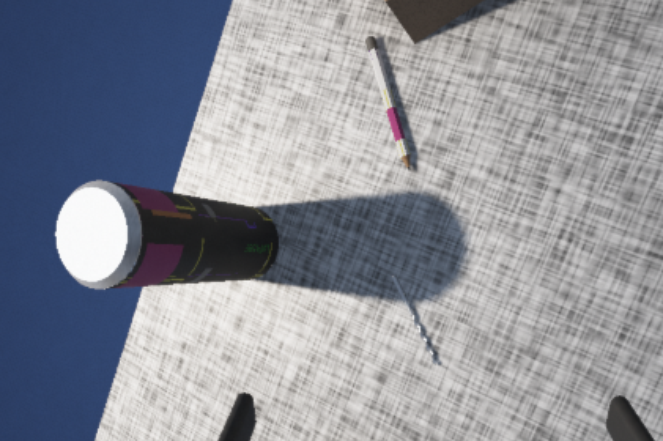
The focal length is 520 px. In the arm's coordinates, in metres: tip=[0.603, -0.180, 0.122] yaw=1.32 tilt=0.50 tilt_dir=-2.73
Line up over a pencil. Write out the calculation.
Pencil: pixel (388, 101)
Going straight down, the gripper lands at: (510, 321)
Offset right in the image ≈ -0.078 m
Offset up in the image ≈ 0.138 m
Image right, in the arm's axes = (cos(yaw), sin(yaw)) = (cos(1.32), sin(1.32)) = (0.248, 0.969)
Image up, in the arm's axes = (-sin(yaw), cos(yaw)) = (-0.969, 0.248)
Move = offset right × image right + offset up × image up = -0.078 × (0.248, 0.969) + 0.138 × (-0.969, 0.248) = (-0.153, -0.041) m
Target = tip + move = (0.603, -0.180) + (-0.153, -0.041) = (0.450, -0.221) m
Distance to move = √((-0.153)² + (-0.041)²) = 0.158 m
Lined up before moving (within 0.02 m)? 0.158 ≥ 0.02, so no
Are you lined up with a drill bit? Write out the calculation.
Drill bit: pixel (411, 314)
Going straight down, the gripper lands at: (510, 321)
Offset right in the image ≈ -0.061 m
Offset up in the image ≈ 0.002 m
Image right, in the arm's axes = (cos(yaw), sin(yaw)) = (cos(1.32), sin(1.32)) = (0.248, 0.969)
Image up, in the arm's axes = (-sin(yaw), cos(yaw)) = (-0.969, 0.248)
Move = offset right × image right + offset up × image up = -0.061 × (0.248, 0.969) + 0.002 × (-0.969, 0.248) = (-0.017, -0.059) m
Target = tip + move = (0.603, -0.180) + (-0.017, -0.059) = (0.586, -0.239) m
Distance to move = √((-0.017)² + (-0.059)²) = 0.061 m
Lined up (within 0.02 m)? 0.061 ≥ 0.02, so no
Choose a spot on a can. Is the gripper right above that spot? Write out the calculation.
Can: pixel (161, 238)
Going straight down, the gripper lands at: (510, 321)
Offset right in the image ≈ -0.158 m
Offset up in the image ≈ 0.046 m
Image right, in the arm's axes = (cos(yaw), sin(yaw)) = (cos(1.32), sin(1.32)) = (0.248, 0.969)
Image up, in the arm's axes = (-sin(yaw), cos(yaw)) = (-0.969, 0.248)
Move = offset right × image right + offset up × image up = -0.158 × (0.248, 0.969) + 0.046 × (-0.969, 0.248) = (-0.084, -0.142) m
Target = tip + move = (0.603, -0.180) + (-0.084, -0.142) = (0.519, -0.322) m
Distance to move = √((-0.084)² + (-0.142)²) = 0.165 m
Lined up (within 0.02 m)? 0.165 ≥ 0.02, so no
